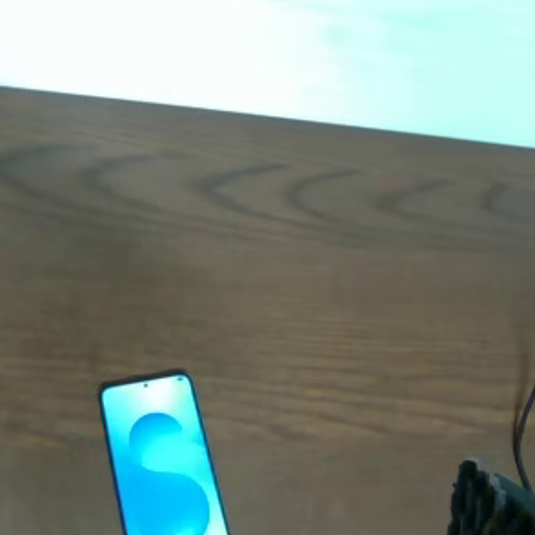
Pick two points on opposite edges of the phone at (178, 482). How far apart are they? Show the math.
True size ~ 7.3 cm
Edge pixels: (117, 495), (213, 475)
Size in the image = sqrt((213 - 117)**2 + (495 - 475)**2) = 98 px
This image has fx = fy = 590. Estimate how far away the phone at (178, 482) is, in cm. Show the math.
Distance = focal length * true size / size in the image = 590 * 7.3 / 98 = 43.9 cm
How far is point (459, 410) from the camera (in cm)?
53.9
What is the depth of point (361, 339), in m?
0.548
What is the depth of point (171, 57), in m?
0.564
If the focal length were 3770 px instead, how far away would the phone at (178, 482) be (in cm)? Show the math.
Distance = focal length * true size / size in the image = 3770 * 7.3 / 98 = 280.8 cm
